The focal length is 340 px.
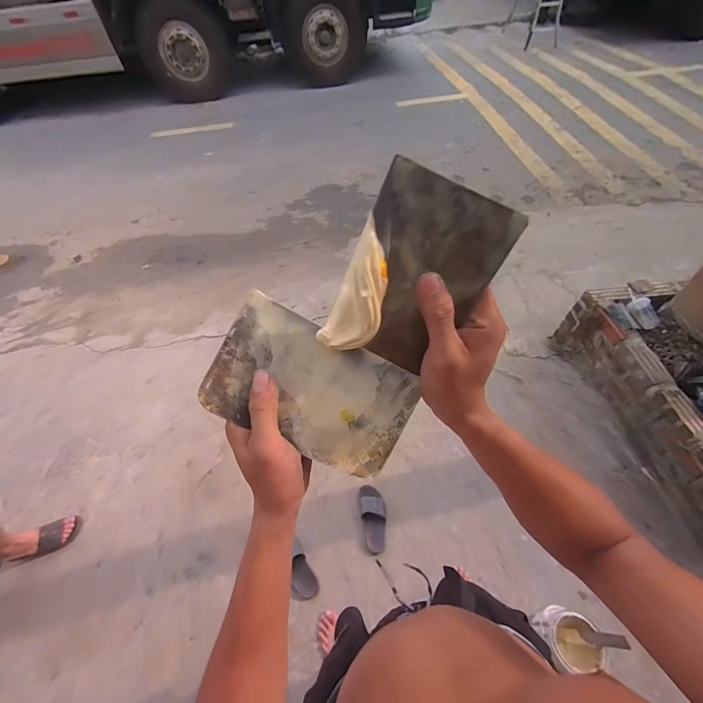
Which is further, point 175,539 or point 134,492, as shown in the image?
point 134,492

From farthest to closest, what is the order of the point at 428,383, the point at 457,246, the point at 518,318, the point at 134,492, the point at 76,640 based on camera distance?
the point at 518,318 → the point at 134,492 → the point at 76,640 → the point at 428,383 → the point at 457,246

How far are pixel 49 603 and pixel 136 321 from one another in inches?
63.49

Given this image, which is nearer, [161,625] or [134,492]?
[161,625]

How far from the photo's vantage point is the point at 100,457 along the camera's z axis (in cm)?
158.0

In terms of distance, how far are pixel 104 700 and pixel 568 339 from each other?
2.38 metres

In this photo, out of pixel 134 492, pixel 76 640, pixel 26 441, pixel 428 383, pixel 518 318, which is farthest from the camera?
pixel 518 318

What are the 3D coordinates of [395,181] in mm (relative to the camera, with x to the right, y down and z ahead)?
(29, -112, 220)

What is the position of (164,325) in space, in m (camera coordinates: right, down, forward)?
(-1.245, -0.176, 2.209)

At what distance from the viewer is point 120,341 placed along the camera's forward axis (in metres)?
2.13

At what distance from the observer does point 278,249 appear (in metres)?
2.69

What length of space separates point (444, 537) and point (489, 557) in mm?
171

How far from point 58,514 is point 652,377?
2553mm

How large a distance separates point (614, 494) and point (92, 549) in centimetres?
215.9

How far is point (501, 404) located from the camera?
171.1 centimetres

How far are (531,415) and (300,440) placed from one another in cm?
166.1

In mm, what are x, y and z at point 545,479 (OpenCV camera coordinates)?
(183, 120, 321)

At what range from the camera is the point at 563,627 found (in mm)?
1099

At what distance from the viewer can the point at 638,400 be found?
1.48 meters

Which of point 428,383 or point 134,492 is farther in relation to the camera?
point 134,492

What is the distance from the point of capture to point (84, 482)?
4.984 ft

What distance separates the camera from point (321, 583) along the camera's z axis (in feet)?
4.14

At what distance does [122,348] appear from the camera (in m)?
2.08
